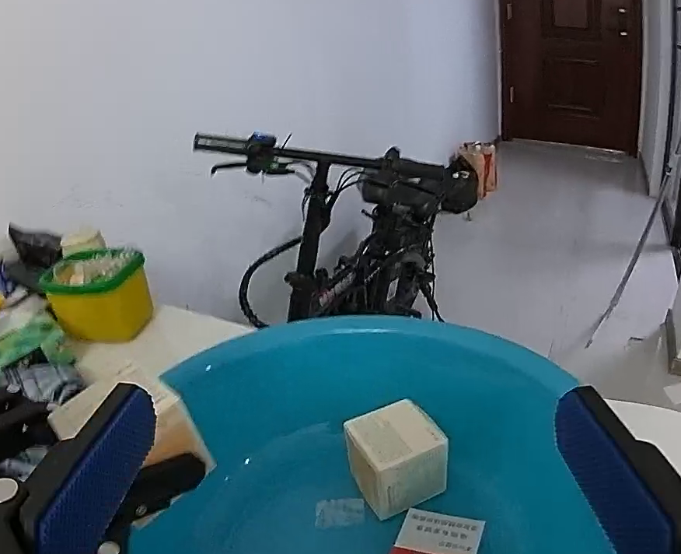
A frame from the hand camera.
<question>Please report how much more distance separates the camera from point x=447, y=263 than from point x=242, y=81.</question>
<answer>About 104cm.</answer>
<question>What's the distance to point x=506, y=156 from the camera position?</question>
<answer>Estimated at 353cm.</answer>
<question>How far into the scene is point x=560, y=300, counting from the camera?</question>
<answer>Its depth is about 184cm.</answer>
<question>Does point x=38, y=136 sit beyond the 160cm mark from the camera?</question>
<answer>No</answer>
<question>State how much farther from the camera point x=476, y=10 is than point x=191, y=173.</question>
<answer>Point x=476, y=10 is 169cm farther back.</answer>
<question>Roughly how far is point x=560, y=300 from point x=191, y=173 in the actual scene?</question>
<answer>Close to 152cm.</answer>
